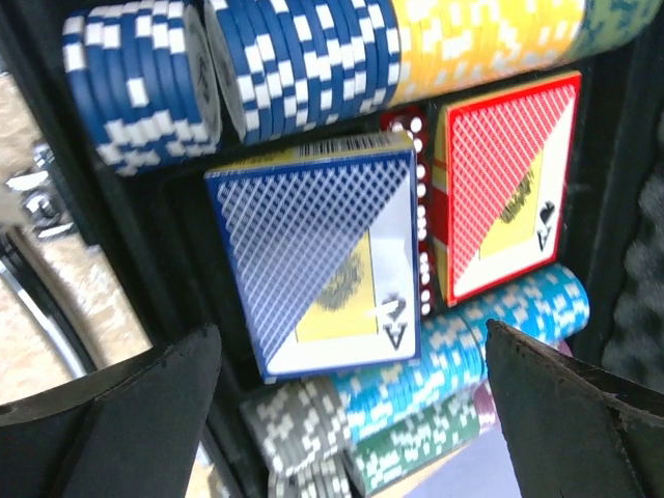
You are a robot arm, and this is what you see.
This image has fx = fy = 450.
* **the surface at 154,211 z distance from camera:** 13.1 cm.
* **the surface at 54,40 camera distance:** 9.7 cm.
* **the surface at 642,270/the surface at 37,165 farther from lens:** The surface at 642,270.
